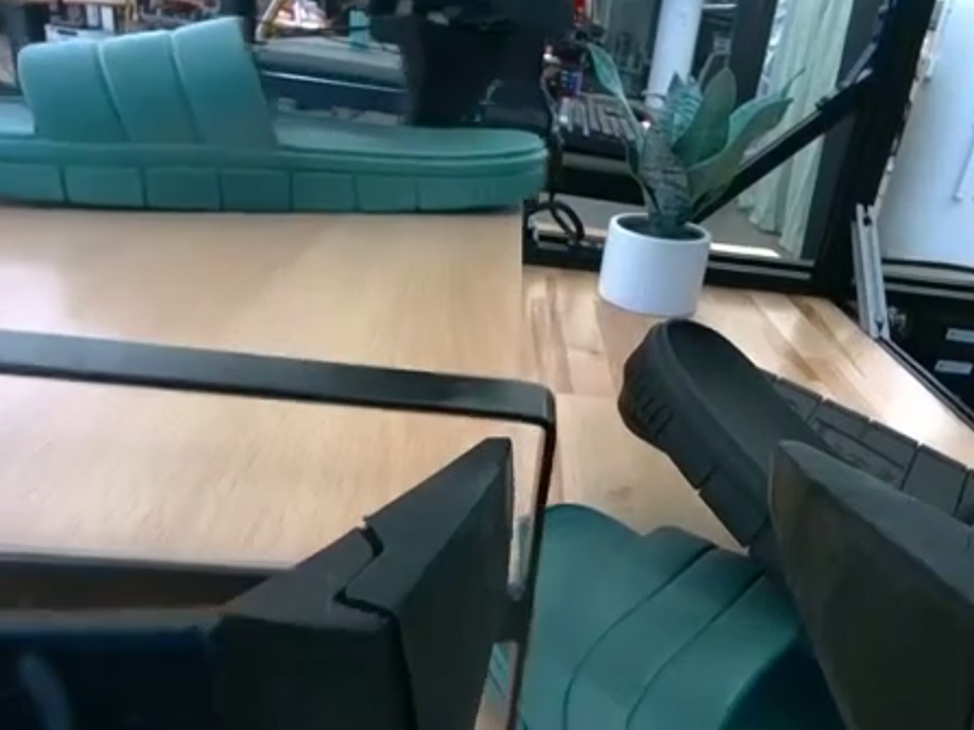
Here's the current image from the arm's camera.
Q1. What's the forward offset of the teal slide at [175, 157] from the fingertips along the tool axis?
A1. 18.3 centimeters

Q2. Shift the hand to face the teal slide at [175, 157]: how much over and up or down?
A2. 16.8 centimeters left, 3.1 centimeters up

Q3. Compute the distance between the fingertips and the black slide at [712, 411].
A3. 14.9 centimeters

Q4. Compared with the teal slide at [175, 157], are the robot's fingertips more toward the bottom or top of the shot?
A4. bottom

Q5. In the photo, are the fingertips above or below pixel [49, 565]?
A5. above

